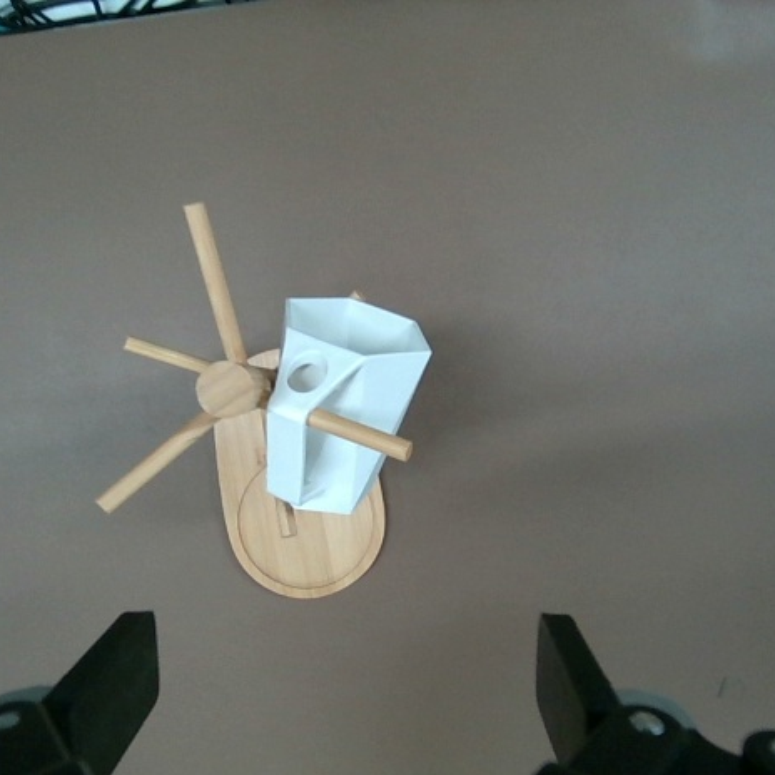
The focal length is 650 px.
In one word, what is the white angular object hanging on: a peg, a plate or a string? Peg
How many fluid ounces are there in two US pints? Two US pints contain 32 US fluid ounces.
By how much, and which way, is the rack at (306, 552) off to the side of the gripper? left by 6.2cm
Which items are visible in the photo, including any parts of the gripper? A wooden rack, a white angular cup and black gripper fingers.
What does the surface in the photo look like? The surface is a plain, smooth, greyish-brown expanse.
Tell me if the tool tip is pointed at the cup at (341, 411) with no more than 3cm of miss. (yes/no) no
